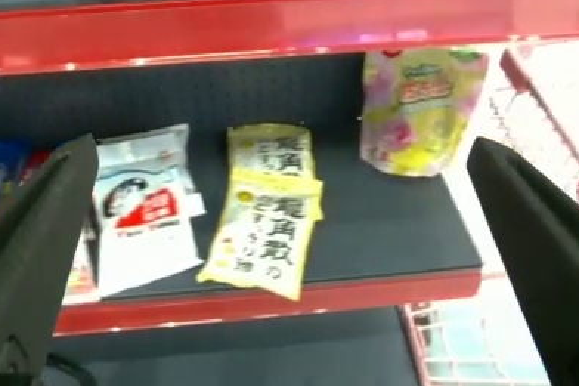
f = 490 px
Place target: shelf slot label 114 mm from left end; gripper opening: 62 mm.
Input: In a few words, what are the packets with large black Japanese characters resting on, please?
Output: A dark shelf surface
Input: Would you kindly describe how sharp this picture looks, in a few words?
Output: Rather blurry and soft
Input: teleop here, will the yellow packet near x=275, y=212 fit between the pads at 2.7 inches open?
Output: no
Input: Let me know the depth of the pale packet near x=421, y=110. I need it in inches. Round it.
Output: Depth: 28 inches.
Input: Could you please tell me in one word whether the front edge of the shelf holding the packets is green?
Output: Red
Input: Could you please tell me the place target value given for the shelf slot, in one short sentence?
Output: The place target is 114 mm from the left end.
